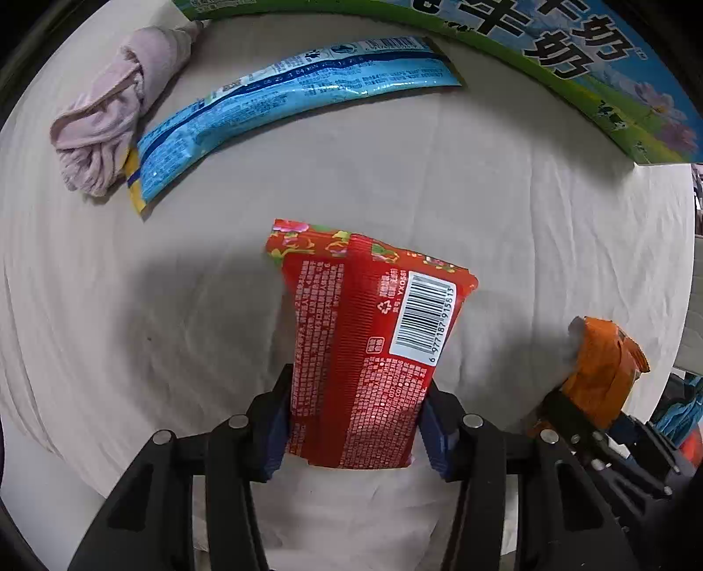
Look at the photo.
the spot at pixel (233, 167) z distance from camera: 102mm
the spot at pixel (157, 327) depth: 112mm
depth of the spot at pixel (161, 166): 95mm
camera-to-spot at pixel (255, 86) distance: 94mm
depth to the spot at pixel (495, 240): 116mm
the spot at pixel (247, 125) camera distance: 98mm
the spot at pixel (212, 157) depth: 100mm
